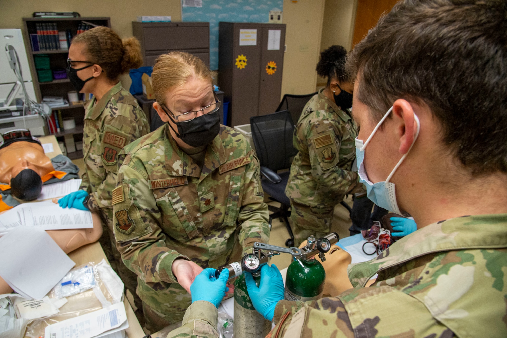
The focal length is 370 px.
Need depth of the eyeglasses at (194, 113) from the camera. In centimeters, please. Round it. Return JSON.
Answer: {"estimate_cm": 103}
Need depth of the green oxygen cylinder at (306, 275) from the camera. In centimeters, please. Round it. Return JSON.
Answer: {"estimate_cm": 82}
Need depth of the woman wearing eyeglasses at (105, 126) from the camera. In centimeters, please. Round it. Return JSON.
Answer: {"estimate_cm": 140}
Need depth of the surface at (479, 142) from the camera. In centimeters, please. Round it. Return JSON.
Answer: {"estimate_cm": 54}
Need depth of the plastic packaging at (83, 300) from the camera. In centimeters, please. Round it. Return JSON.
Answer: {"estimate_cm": 113}
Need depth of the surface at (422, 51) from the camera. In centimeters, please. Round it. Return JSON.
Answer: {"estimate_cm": 54}
